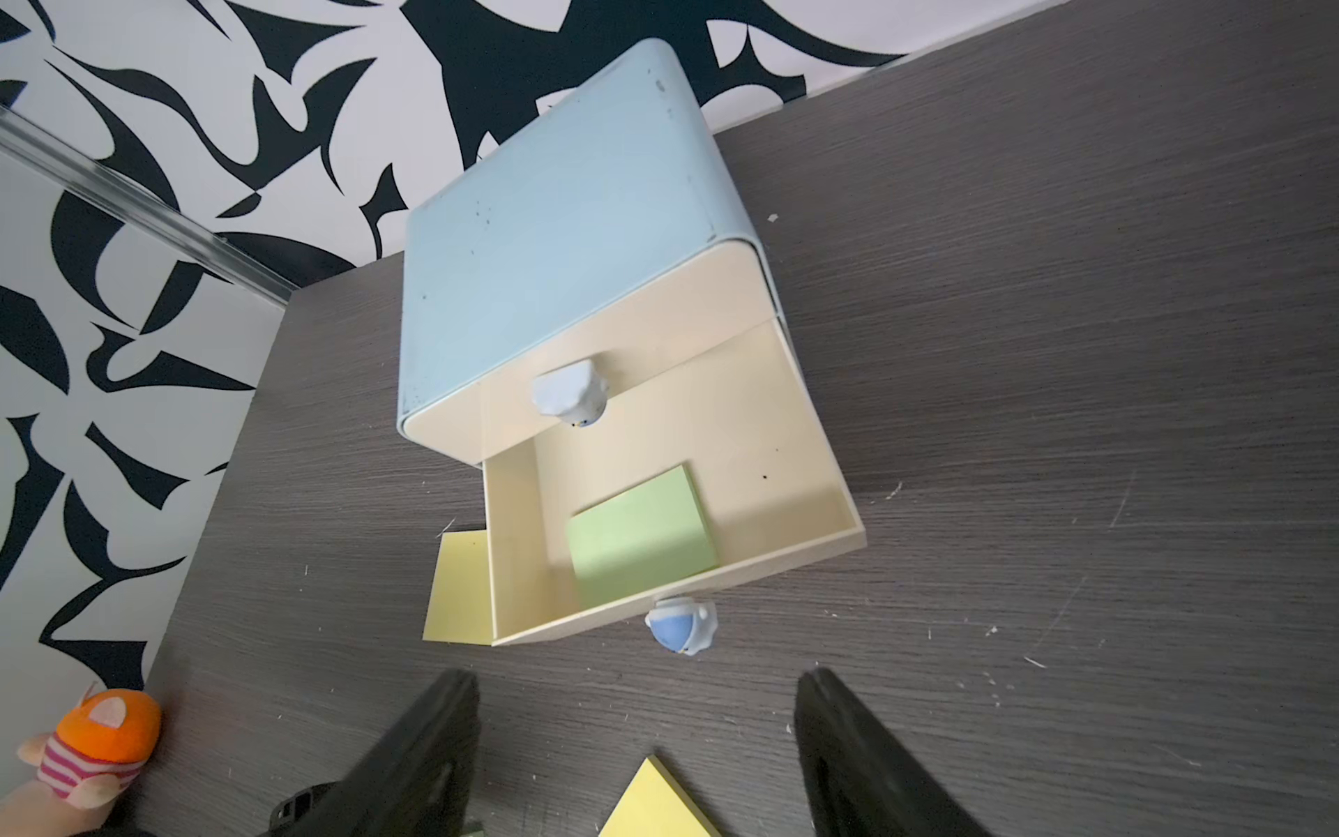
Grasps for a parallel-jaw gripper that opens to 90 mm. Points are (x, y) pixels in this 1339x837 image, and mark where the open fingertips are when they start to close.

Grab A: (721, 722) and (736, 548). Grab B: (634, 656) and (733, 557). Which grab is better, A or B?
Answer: B

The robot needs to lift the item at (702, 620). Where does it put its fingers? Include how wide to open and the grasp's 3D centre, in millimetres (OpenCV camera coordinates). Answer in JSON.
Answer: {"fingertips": [[683, 681], [689, 573]], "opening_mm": 44, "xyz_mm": [19, 88, 218]}

